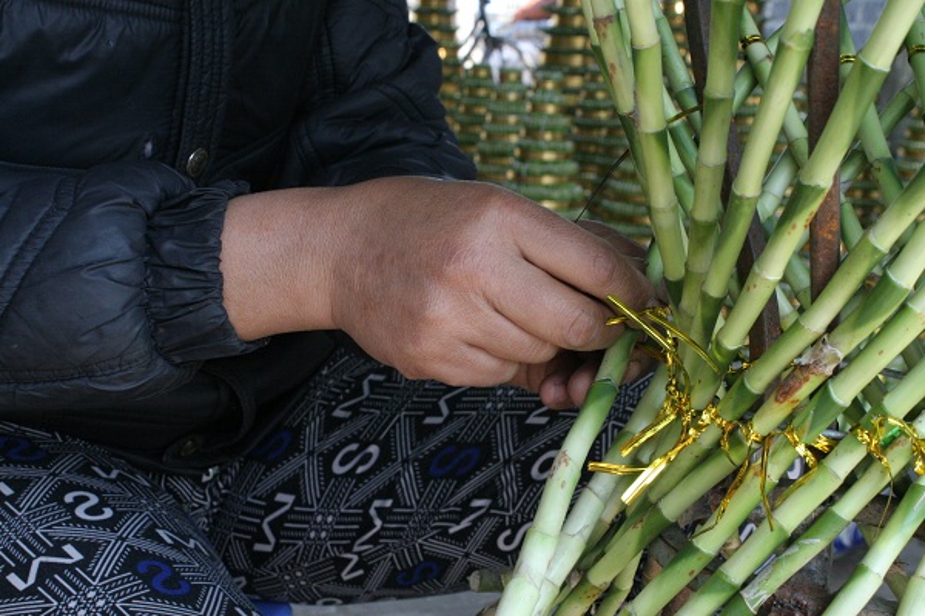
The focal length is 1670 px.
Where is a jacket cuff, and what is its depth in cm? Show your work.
Location: (191, 277)
Endpoints: (191, 191), (191, 361)
Apparent size = 361 - 191 = 170 px
True size ≈ 6.8 cm
Depth = focal length × true size / apparent size = 1670 × 6.8 / 170 = 66.8 cm
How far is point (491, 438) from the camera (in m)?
0.837
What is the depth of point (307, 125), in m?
0.874
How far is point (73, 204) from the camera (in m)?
0.665
